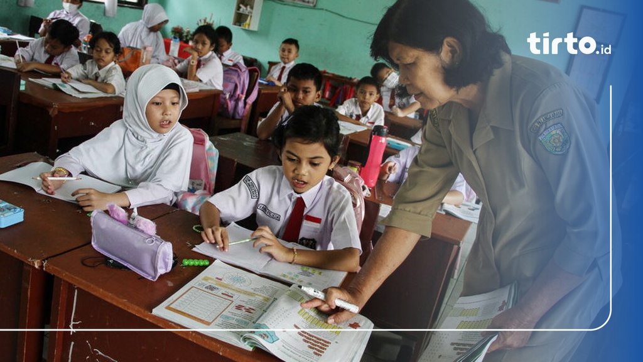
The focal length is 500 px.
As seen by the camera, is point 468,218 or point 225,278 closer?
point 225,278

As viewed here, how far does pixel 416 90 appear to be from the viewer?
785mm

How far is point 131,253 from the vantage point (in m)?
0.95

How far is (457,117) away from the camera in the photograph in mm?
889

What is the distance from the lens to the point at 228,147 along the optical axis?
6.77ft

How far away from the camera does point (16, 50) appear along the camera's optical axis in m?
3.28

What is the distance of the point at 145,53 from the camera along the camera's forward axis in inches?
135

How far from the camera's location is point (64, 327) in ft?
3.35

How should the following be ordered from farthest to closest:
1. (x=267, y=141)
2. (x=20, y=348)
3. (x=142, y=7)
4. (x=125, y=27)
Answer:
(x=142, y=7)
(x=125, y=27)
(x=267, y=141)
(x=20, y=348)

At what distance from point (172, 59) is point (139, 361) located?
3.31 m

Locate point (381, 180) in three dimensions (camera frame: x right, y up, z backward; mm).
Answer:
(247, 4, -2051)

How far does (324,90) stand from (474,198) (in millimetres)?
2727

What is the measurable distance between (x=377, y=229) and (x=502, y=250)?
3.08 feet

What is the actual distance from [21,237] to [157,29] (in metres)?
3.88

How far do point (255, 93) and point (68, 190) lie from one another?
2.55 metres

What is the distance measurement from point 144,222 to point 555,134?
76 centimetres

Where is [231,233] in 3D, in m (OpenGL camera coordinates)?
(-0.22, -0.13, -1.22)

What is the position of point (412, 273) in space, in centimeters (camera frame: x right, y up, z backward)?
(33, -34, -180)

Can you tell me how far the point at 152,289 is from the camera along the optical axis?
0.91 metres

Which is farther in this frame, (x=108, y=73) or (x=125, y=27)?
(x=125, y=27)

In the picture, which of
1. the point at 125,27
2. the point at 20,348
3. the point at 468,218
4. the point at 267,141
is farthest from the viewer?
the point at 125,27

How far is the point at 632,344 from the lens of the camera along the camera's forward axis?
56 cm

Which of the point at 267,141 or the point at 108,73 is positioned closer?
the point at 267,141
